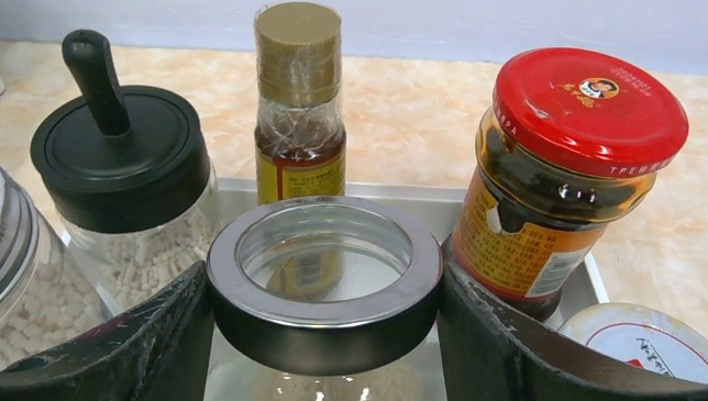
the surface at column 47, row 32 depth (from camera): 435 mm
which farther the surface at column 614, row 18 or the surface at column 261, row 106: The surface at column 614, row 18
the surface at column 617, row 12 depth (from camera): 423 mm
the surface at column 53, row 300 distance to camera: 123 mm
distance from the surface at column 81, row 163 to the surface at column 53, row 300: 62 mm
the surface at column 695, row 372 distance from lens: 144 mm
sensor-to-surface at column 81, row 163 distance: 167 mm
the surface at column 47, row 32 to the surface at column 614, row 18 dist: 517 mm
